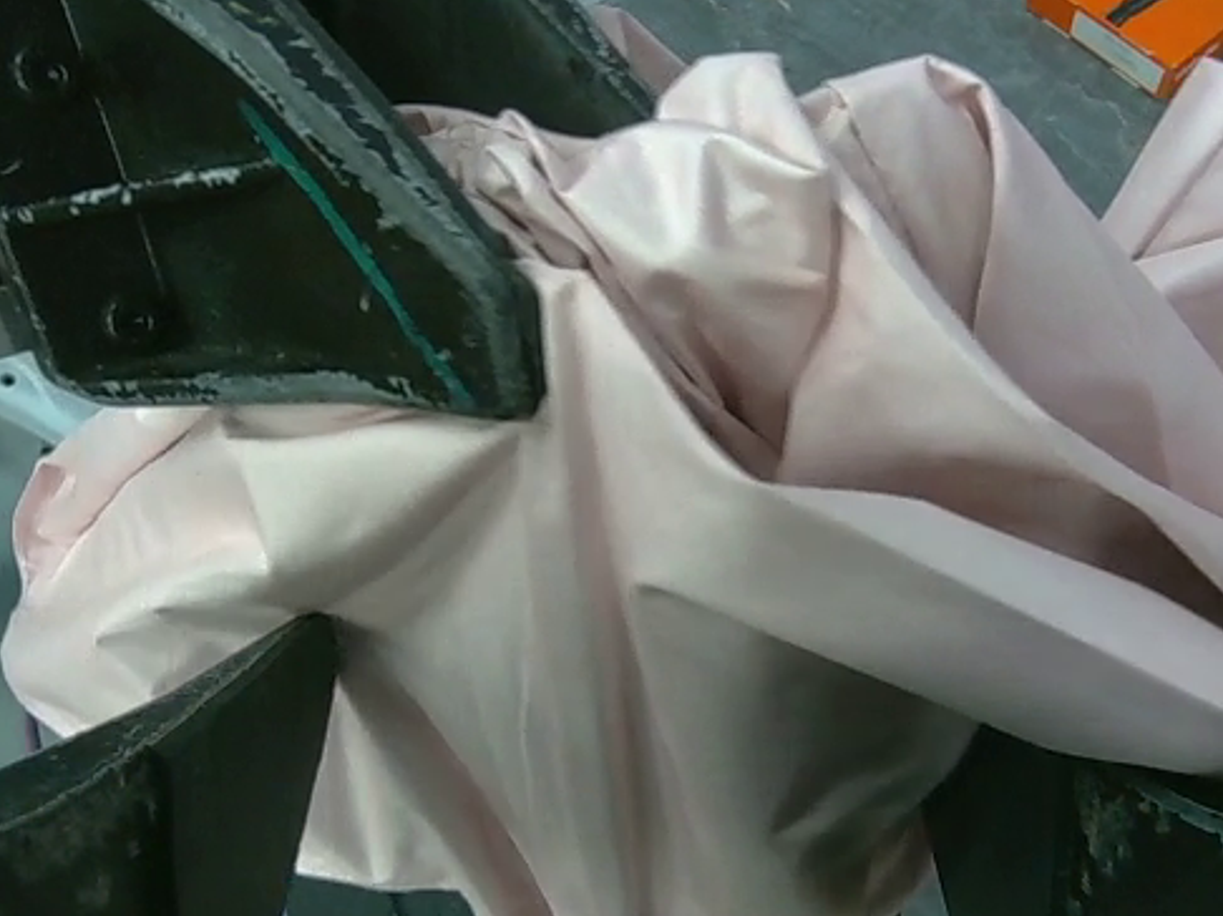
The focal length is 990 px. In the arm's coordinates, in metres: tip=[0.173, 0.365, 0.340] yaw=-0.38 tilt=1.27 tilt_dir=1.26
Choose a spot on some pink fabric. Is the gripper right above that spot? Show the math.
Pink fabric: pixel (907, 451)
Spot straight below the gripper: (611, 640)
Offset right in the image ≈ 0.040 m
Offset up in the image ≈ 0.002 m
Image right, in the arm's axes = (cos(yaw), sin(yaw)) = (cos(-0.38), sin(-0.38)) = (0.929, -0.371)
Image up, in the arm's axes = (-sin(yaw), cos(yaw)) = (0.371, 0.929)
Move = offset right × image right + offset up × image up = 0.040 × (0.929, -0.371) + 0.002 × (0.371, 0.929) = (0.038, -0.013) m
Target = tip + move = (0.173, 0.365) + (0.038, -0.013) = (0.211, 0.352) m
Distance to move = √(0.038² + (-0.013)²) = 0.040 m
Lined up (within 0.02 m)? 0.040 ≥ 0.02, so no
